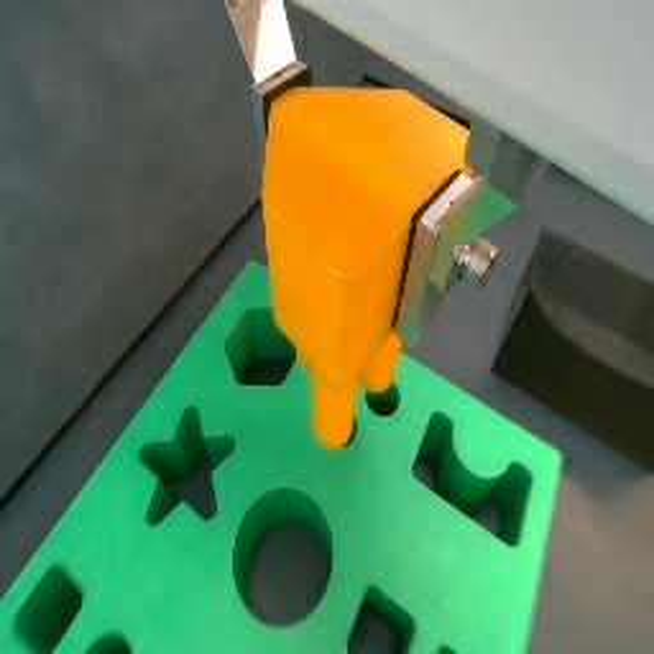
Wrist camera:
Give me the range from the camera to the green block at column 356, row 501. Reply in plain English.

Roughly 22.2 cm from the viewpoint.

Give me the range from the camera to the spot at pixel column 134, row 60. Reply in plain English.

Roughly 32.4 cm from the viewpoint.

Give me the range from the camera to the spot at pixel column 60, row 622. Reply in plain English.

Roughly 22.3 cm from the viewpoint.

Give me the range from the camera to the spot at pixel column 517, row 410. Reply in plain English.

Roughly 30.4 cm from the viewpoint.

Give me the range from the camera to the spot at pixel column 330, row 606. Reply in plain English.

Roughly 19.8 cm from the viewpoint.

